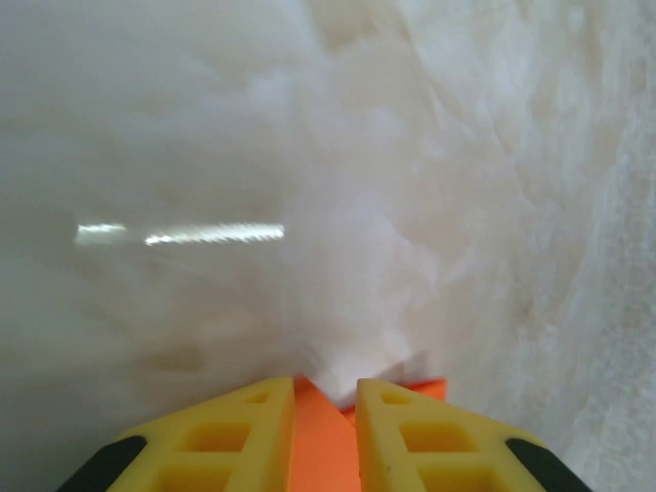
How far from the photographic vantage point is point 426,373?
0.131 m

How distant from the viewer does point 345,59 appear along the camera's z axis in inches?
3.71

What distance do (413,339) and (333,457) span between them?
0.135ft

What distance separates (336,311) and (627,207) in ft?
0.822

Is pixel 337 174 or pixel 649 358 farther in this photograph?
pixel 649 358

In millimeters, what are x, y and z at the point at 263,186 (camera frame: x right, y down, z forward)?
(-12, -13, 84)

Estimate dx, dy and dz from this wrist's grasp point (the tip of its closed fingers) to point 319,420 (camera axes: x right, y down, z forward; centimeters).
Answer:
(-0.1, 0.9, 0.9)

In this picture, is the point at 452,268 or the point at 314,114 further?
the point at 452,268

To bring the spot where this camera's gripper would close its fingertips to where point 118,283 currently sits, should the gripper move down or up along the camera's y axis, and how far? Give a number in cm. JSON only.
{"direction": "up", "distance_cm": 2.8}

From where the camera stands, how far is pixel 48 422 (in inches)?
2.51

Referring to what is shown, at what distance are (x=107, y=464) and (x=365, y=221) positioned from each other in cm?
7.4

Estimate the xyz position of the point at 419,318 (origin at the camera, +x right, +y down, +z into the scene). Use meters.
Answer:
(0.030, 0.021, 0.125)

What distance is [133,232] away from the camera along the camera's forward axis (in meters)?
0.069

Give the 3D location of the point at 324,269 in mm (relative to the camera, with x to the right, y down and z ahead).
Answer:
(1, 5, 97)

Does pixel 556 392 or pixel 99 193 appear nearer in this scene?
pixel 99 193

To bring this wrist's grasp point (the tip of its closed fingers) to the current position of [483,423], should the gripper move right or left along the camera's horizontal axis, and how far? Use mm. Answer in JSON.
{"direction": "right", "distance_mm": 27}

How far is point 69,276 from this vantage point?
2.49 inches

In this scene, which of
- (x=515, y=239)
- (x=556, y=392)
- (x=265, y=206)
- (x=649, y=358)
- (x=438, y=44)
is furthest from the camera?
(x=649, y=358)

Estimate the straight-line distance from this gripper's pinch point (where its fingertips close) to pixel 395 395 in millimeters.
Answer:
20

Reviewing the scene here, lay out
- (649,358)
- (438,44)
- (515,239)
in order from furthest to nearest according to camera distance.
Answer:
(649,358)
(515,239)
(438,44)

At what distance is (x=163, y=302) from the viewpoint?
7.3cm

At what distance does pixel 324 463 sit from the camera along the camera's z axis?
10.5 centimetres

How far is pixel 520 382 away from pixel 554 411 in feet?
0.176

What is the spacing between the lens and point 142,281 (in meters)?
0.071

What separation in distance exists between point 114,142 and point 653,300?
415 millimetres

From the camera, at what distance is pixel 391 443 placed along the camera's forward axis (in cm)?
6.2
